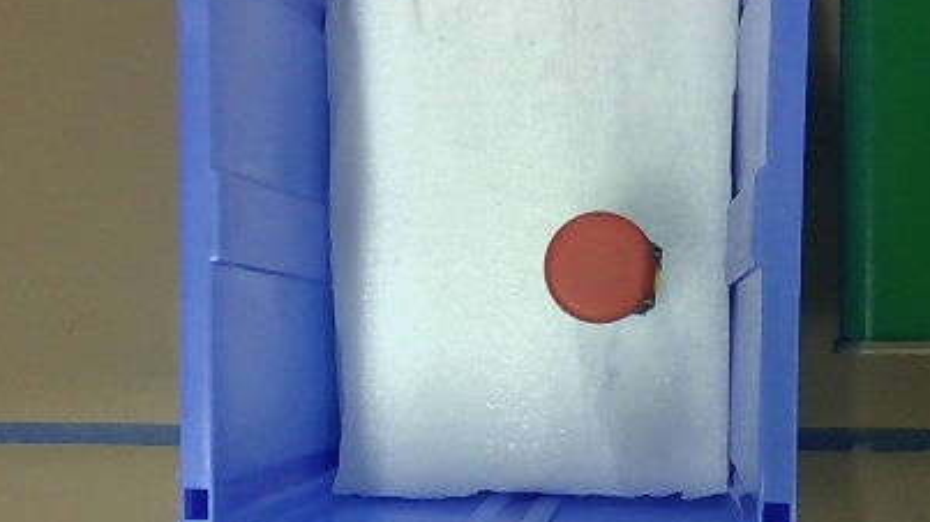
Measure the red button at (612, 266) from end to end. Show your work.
True span ≈ 3.8 cm
Edges: (545, 266), (656, 266)
Span in the image = 656 - 545 = 111 px
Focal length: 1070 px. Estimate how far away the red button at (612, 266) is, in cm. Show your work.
Depth = focal length · true span / span in the image = 1070 · 3.8 / 111 = 36.6 cm
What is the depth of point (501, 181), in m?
0.45
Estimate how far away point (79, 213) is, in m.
0.50
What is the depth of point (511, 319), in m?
0.45
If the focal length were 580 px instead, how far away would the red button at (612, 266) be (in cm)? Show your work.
Depth = focal length · true span / span in the image = 580 · 3.8 / 111 = 19.9 cm
